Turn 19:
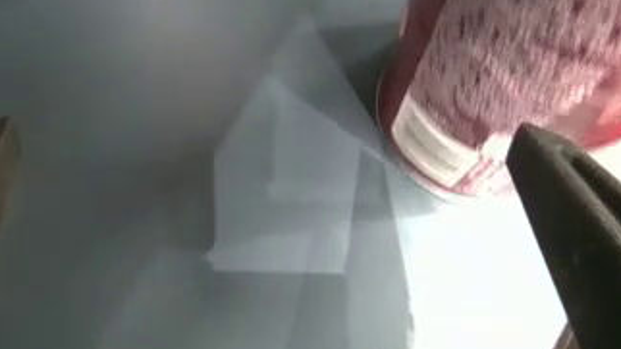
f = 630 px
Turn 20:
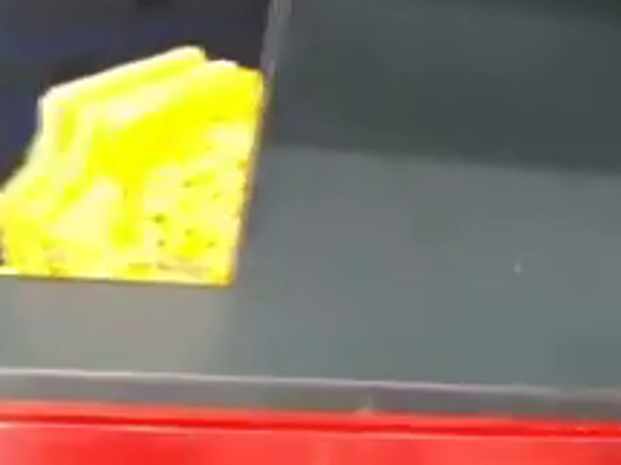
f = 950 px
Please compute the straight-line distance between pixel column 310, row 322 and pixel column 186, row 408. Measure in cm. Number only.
5.1
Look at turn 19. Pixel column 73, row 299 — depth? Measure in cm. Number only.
19.8
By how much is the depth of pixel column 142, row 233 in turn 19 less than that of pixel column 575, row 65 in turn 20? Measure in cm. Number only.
27.3
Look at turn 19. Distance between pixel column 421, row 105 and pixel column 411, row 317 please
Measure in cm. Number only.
7.0
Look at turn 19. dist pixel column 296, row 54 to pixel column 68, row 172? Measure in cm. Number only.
8.8
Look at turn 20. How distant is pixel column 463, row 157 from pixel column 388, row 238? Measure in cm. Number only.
6.9
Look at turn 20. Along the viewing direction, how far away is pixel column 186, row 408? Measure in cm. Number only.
27.4
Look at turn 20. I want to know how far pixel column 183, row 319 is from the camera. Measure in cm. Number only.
29.1
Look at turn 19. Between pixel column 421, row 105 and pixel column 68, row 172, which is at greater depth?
pixel column 68, row 172
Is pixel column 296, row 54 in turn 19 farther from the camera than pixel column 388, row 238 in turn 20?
No.
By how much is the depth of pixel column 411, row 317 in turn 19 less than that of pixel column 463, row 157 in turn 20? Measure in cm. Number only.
19.3
